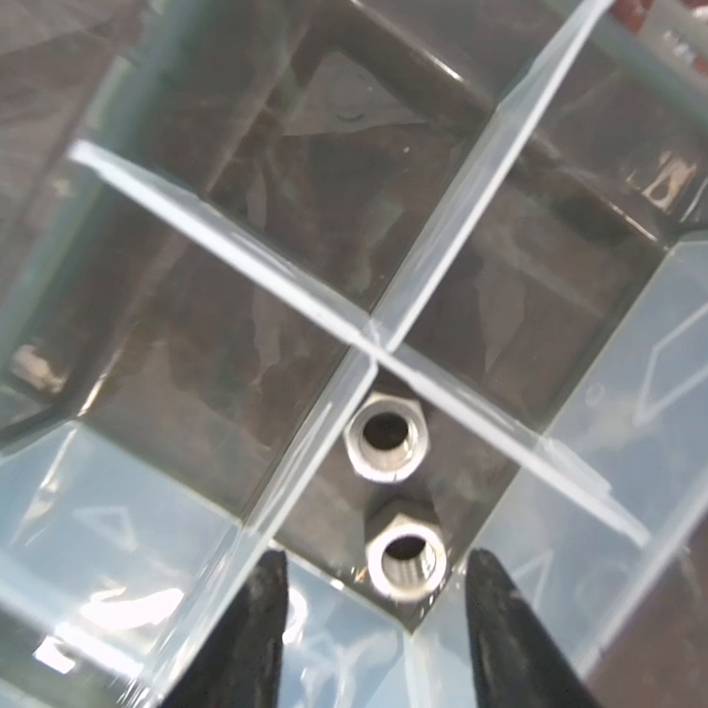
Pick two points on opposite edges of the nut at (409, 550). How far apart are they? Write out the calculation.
Real size ≈ 2.4 cm
Opposite edges: (366, 556), (444, 546)
Size in the image = √((444 - 366)² + (556 - 546)²) = 79 px
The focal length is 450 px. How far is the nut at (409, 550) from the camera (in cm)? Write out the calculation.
Depth = focal length · real size / size in the image = 450 · 2.4 / 79 = 13.7 cm
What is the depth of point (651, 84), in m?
0.091
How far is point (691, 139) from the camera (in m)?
0.098
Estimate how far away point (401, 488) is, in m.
0.144
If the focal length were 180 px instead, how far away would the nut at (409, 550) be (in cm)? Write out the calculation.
Depth = focal length · real size / size in the image = 180 · 2.4 / 79 = 5.5 cm
